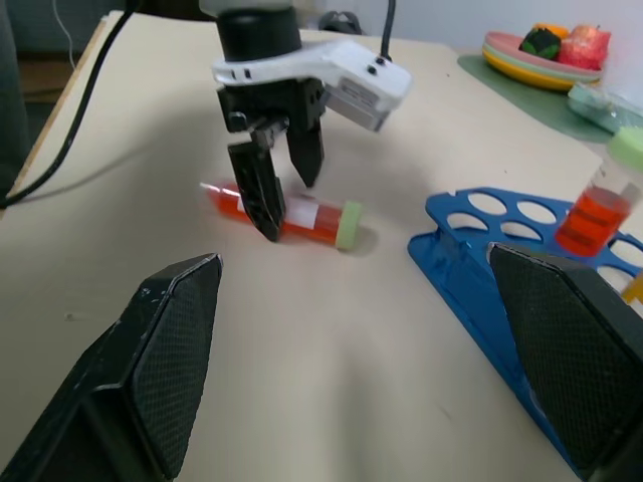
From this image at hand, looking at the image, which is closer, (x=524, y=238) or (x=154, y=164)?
(x=524, y=238)

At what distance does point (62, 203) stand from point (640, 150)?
346 mm

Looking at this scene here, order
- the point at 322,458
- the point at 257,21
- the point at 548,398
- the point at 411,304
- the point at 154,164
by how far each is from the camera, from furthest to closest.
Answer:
the point at 154,164 > the point at 411,304 > the point at 257,21 > the point at 322,458 > the point at 548,398

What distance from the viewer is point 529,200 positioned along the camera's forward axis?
28.3 centimetres

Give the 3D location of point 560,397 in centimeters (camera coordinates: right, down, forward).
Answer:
(4.5, 2.9, 7.3)

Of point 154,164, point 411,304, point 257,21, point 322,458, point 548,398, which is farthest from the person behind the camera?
point 154,164

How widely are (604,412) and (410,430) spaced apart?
0.470 feet

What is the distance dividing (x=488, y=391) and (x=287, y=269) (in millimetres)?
135

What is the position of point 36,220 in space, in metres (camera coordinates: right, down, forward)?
(-0.179, -0.013, 0.255)

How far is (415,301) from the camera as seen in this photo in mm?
254

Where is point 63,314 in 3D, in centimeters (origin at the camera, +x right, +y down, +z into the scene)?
(-13.1, 3.9, 20.7)

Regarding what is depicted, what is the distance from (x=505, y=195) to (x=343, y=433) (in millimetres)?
201

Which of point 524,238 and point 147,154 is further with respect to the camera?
point 147,154

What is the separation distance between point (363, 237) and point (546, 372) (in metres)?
0.218

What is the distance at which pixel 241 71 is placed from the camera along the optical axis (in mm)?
219

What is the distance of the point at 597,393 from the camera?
64 millimetres

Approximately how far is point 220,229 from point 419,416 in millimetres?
170

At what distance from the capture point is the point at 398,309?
247 millimetres

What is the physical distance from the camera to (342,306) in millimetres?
241

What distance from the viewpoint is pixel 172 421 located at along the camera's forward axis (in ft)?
0.222

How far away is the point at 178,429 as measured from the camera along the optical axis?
7.0 cm

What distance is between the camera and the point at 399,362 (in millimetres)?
218

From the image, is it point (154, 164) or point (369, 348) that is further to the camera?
point (154, 164)
